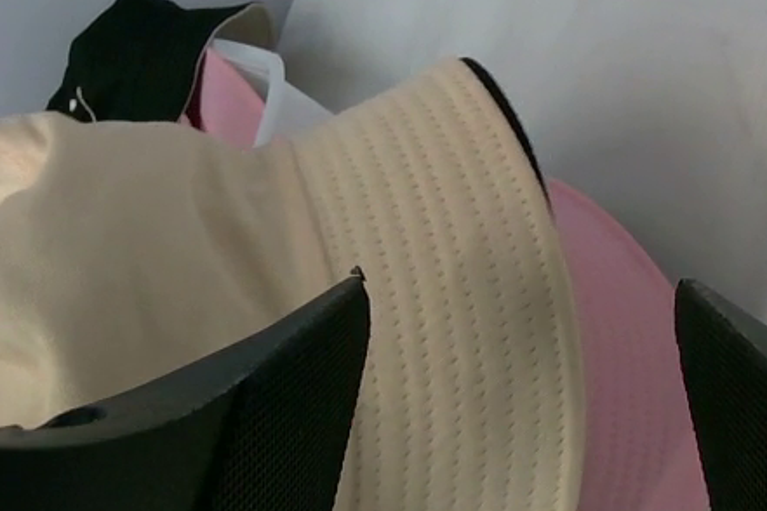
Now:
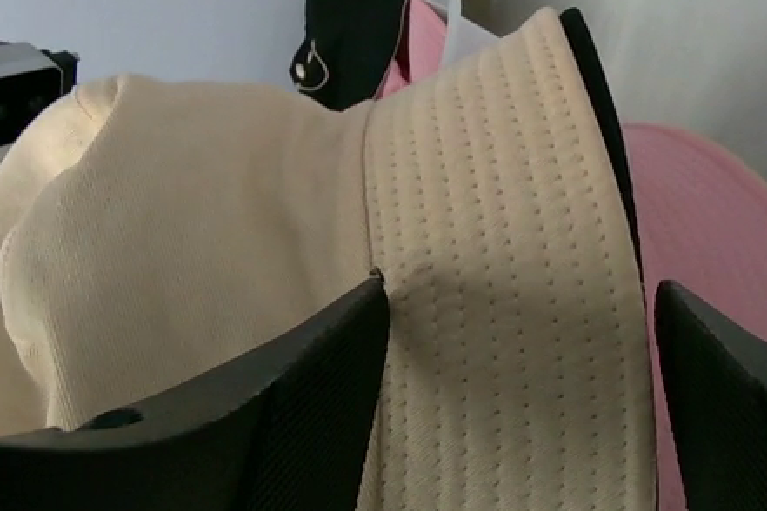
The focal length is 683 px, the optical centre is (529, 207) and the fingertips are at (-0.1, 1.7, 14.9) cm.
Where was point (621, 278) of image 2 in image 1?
[553, 268]
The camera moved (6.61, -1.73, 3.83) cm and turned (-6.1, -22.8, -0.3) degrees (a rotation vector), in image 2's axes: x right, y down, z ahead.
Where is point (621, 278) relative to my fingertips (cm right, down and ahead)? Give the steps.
Same point in image 1: (553, 268)
Lens distortion: small
Without the rotation = (553, 268) rotated by (6.1, 22.8, 0.3) degrees = (844, 197)
Shift in x = 844 - 621 = 223 px
Pixels from centre = 844 - 529 = 315 px
Depth = (focal length · move right - pixels from centre · move ahead) / shift = (683 · 6.61 - 315 · 3.83) / 223 = (4514.63 - 1206.45) / 223 = 3308.18 / 223 = 14.8 cm
Right of the camera = (x - centre x) · depth / focal length = (621 - 529) · 14.8 / 683 = 2.0 cm
Down from the camera = (y - centre y) · depth / focal length = (278 - 207) · 14.8 / 683 = 1.5 cm
From the fingertips = (right, down, depth) - fingertips = (2.0, 1.5, 14.8) - (-0.1, 1.7, 14.9) = (2.1, -0.2, -0.1) cm
Is that point where the fingertips would close? maybe
